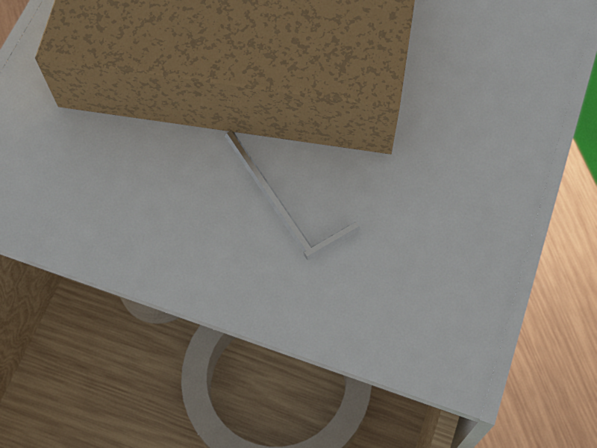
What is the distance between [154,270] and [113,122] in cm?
7.6

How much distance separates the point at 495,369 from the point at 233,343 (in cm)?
19.8

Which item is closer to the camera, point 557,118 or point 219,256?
point 219,256

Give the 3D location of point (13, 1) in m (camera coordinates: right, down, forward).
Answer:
(-0.378, -0.295, 1.198)

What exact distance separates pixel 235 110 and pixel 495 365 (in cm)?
15.2

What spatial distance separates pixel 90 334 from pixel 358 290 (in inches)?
8.31

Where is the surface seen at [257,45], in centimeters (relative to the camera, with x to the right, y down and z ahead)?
(-1.7, -7.5, 37.8)

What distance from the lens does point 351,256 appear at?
0.382m

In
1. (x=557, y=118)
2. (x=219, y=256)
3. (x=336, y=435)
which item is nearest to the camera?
(x=219, y=256)

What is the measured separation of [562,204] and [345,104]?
2.492ft

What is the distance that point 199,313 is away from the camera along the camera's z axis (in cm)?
37.2

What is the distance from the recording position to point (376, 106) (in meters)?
0.367

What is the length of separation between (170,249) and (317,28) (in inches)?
4.42

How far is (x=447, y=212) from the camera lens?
15.36 inches

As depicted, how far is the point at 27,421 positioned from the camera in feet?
1.653

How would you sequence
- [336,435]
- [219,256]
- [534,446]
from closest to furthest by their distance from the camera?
[219,256]
[336,435]
[534,446]

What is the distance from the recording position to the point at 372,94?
368 mm

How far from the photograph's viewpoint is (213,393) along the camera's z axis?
20.06 inches

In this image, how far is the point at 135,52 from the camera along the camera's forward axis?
37.7 centimetres

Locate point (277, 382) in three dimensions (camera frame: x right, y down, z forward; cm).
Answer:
(-1.2, 9.0, 51.2)

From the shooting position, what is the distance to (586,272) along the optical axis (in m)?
1.034

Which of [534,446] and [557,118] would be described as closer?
[557,118]
